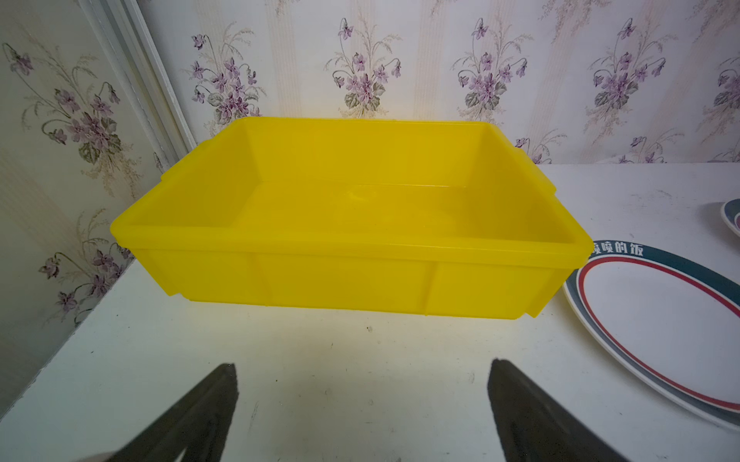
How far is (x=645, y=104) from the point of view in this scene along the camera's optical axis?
0.467 metres

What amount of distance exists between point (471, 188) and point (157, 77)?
49.9 cm

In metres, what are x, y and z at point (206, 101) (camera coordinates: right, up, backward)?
(-0.276, 0.206, -0.451)

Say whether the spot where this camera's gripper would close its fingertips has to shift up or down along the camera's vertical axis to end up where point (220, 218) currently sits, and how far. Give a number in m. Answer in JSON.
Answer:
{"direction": "up", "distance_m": 0.062}

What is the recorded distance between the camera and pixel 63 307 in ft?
0.954

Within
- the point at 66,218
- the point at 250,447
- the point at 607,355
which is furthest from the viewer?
the point at 66,218

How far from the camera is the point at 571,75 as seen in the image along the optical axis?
442mm

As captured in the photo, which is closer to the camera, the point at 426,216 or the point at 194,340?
the point at 194,340

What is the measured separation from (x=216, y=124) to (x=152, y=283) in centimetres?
30.0

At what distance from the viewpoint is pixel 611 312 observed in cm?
24.7

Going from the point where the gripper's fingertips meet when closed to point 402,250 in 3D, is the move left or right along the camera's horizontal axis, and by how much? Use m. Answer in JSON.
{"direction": "right", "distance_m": 0.027}

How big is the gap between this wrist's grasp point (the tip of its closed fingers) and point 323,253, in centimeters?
10.3

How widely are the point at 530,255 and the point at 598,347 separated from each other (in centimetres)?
13.6

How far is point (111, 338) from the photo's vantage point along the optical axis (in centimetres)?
23.7

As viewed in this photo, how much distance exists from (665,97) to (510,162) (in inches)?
17.33

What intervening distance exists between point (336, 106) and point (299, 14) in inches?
5.13

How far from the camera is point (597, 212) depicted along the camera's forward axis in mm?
370

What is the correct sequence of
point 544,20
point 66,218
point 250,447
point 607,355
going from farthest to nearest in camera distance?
point 544,20
point 66,218
point 607,355
point 250,447

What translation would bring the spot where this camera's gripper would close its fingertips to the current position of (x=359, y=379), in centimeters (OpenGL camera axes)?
(-0.4, -6.4, -11.6)

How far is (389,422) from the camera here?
0.620ft

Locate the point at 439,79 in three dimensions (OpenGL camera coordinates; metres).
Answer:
(0.127, 0.236, -0.440)

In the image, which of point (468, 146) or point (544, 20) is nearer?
point (468, 146)

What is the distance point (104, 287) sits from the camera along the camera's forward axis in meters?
0.337

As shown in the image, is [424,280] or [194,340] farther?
[194,340]

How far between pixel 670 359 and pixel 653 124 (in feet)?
1.595

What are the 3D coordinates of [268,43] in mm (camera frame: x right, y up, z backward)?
(-153, 274, -411)

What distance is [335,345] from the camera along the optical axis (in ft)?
0.758
